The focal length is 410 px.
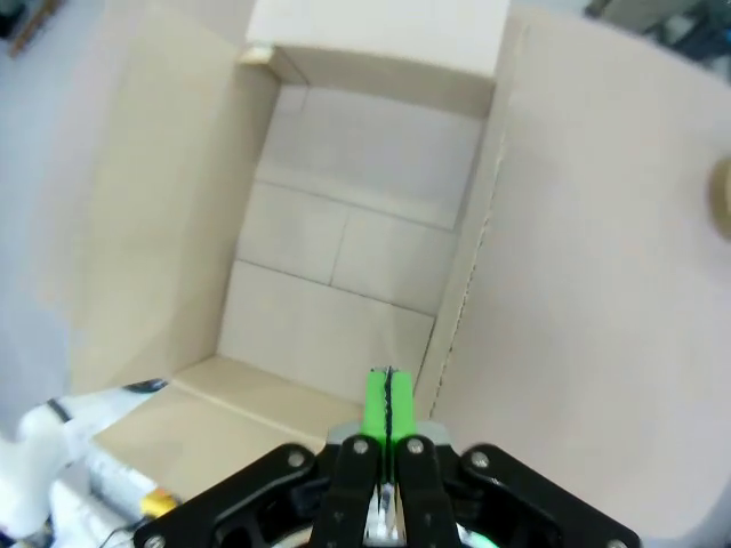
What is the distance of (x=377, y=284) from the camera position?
44.2 cm

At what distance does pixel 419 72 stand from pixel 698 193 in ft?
1.13

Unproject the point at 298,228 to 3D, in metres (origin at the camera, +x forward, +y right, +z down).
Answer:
(0.455, -0.076, -0.061)

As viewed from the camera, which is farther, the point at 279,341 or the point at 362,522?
the point at 279,341

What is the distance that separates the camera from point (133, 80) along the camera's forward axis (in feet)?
0.84

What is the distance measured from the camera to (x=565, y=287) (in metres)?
0.40

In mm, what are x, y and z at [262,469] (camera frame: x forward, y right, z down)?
(94, -26, 46)

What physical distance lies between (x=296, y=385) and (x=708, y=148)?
1.878 feet

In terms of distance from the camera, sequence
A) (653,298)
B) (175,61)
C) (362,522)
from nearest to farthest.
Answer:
(362,522) → (175,61) → (653,298)

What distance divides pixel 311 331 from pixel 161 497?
51.6 cm

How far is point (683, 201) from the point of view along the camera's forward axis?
36.2 cm

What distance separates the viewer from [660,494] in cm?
38.4

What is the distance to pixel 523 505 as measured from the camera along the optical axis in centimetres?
8.2

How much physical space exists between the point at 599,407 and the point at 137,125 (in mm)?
531

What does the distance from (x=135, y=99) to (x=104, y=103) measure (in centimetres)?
36.0

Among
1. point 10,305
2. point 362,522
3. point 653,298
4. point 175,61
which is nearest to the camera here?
point 362,522

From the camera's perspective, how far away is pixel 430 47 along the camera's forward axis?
0.30 meters

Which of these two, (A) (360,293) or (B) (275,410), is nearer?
(B) (275,410)

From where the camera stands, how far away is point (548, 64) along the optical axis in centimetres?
38.3

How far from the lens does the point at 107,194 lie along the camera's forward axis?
0.27 metres

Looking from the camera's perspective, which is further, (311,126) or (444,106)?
(311,126)

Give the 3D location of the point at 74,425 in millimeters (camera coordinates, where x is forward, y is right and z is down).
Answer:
(530, -478, 233)

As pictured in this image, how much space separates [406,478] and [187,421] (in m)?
0.32
